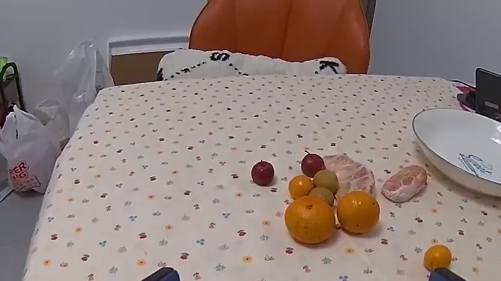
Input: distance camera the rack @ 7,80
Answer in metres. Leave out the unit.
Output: 1.286
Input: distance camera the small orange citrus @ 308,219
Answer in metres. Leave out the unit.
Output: 0.309
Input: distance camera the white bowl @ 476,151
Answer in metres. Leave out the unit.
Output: 0.499
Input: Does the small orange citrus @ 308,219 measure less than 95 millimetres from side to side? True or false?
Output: true
